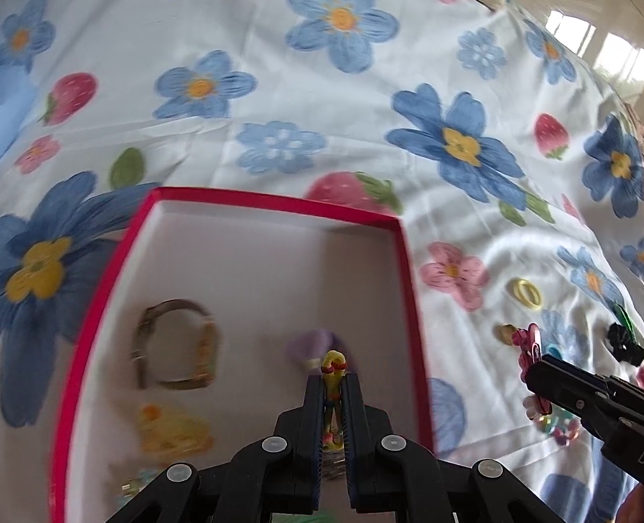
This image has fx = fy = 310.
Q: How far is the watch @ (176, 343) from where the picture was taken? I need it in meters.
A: 0.182 m.
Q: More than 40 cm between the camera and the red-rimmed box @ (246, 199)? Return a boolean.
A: False
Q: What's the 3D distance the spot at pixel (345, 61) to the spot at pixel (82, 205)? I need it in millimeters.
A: 407 mm.
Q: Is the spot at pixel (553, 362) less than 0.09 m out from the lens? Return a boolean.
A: False
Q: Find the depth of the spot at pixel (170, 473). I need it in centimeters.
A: 5.9 cm.
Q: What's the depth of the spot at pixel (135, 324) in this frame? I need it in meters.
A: 0.182 m.
